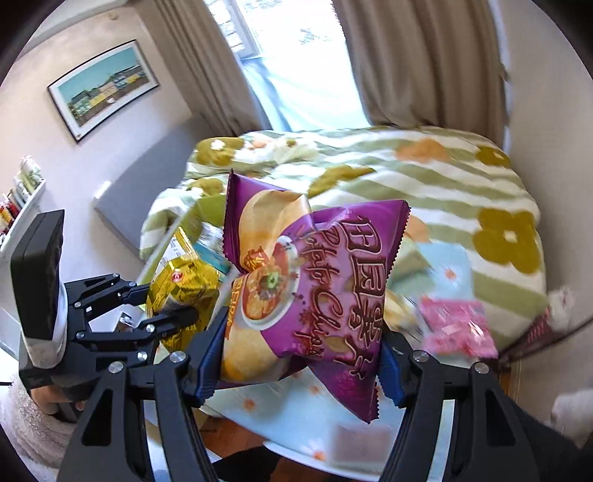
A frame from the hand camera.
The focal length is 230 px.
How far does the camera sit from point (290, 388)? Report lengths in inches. 13.2 inches
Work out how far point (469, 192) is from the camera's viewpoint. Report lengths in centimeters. 68.4 centimeters
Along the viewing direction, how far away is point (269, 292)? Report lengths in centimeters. 8.8 centimeters
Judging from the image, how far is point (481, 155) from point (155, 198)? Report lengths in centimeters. 194.6 centimeters
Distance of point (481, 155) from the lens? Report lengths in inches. 30.1 inches
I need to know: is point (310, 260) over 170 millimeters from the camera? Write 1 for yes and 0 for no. 0
